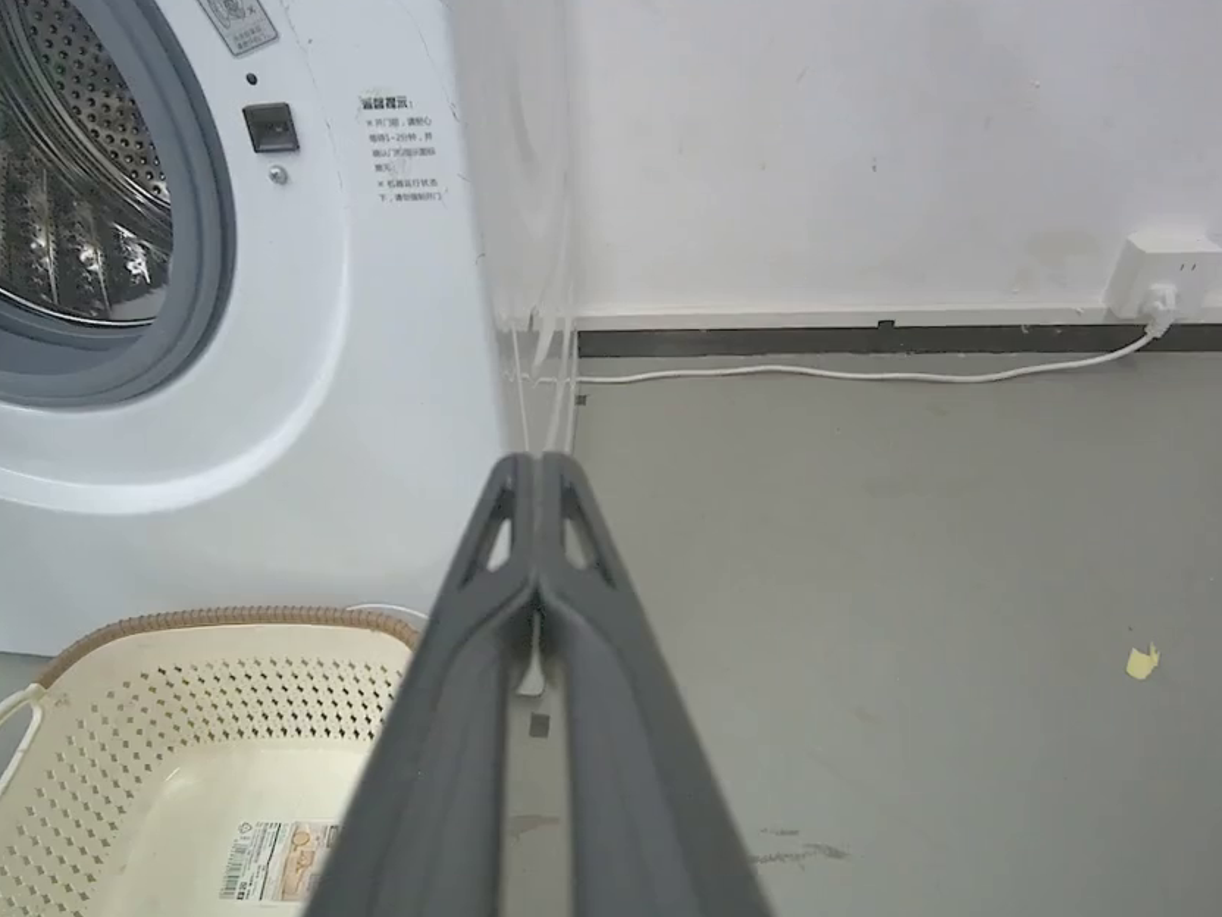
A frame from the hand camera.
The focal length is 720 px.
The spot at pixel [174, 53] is 51.6 cm above the floor.
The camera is 57.6 cm above the floor.
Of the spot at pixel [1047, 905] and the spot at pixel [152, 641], the spot at pixel [152, 641] is higher.
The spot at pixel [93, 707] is 10.9 cm above the floor.
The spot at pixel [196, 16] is 53.1 cm above the floor.
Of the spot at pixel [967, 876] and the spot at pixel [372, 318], the spot at pixel [967, 876] is lower.
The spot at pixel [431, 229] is 43.6 cm above the floor.
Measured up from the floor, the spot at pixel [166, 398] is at 32.1 cm.
